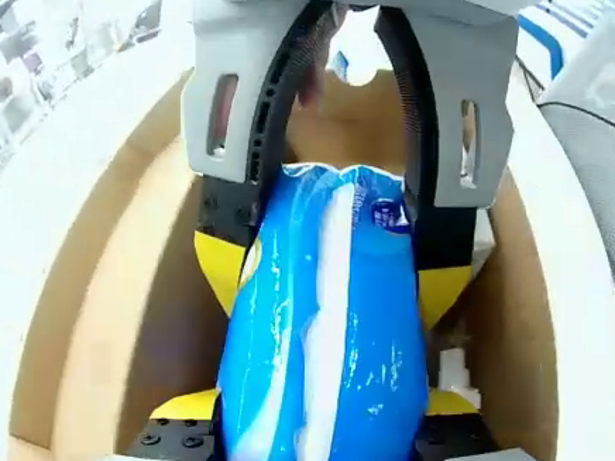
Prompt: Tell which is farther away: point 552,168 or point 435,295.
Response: point 552,168

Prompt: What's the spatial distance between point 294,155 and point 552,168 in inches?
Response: 10.7

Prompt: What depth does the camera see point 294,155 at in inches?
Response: 9.8

